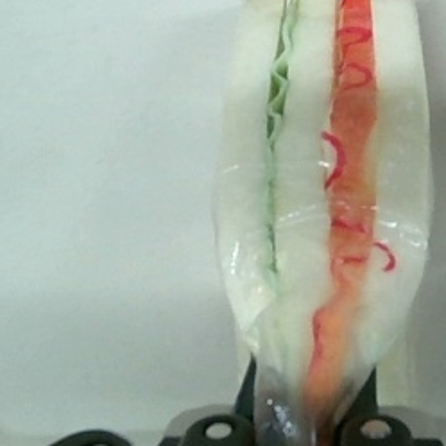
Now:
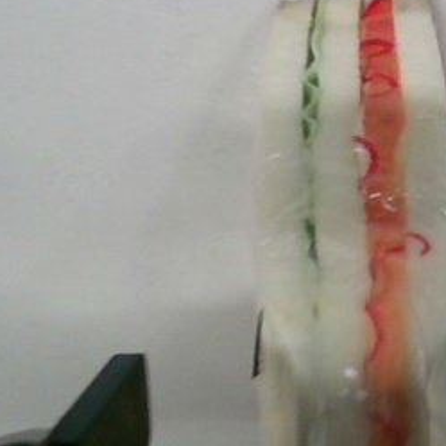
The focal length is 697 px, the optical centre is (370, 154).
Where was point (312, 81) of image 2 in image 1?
moved
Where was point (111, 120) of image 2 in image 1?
[193, 46]
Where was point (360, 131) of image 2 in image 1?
moved
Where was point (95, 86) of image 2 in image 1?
[178, 14]
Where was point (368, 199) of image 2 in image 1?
moved
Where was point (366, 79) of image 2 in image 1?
moved
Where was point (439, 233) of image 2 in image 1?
moved
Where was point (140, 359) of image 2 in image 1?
on the gripper
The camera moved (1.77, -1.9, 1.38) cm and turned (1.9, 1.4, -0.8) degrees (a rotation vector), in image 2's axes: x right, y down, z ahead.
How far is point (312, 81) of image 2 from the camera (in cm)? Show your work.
In image 1: it moved, so can't triangulate
Estimated depth ≈ 18.6 cm
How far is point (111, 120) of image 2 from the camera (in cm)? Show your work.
In image 1: (193, 46)
Lens distortion: small
Corrected for the turn = (193, 46) rotated by (-1.9, -1.4, 0.8) degrees = (177, 66)
Shift in x = 177 − 111 = 66 px
Pixels from centre = 177 − 370 = -193 px
Depth = (focal length × move right − pixels from centre × move ahead) / shift = (697 × 1.77 − (-193) × 1.38) / 66 = (1233.69 − (-266.34)) / 66 = 1500.03 / 66 = 22.7 cm
